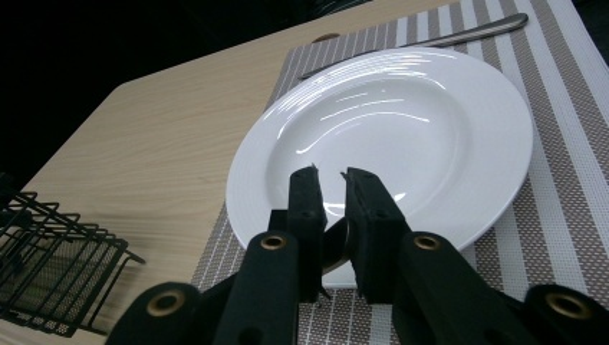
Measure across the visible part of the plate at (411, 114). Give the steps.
True size ≈ 20.9 cm
Opposite edges: (241, 146), (531, 149)
Apparent size = √((531 − 241)² + (149 − 146)²) = 290 px
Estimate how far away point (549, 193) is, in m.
0.181
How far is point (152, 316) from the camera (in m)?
0.054
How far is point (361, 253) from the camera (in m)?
0.082
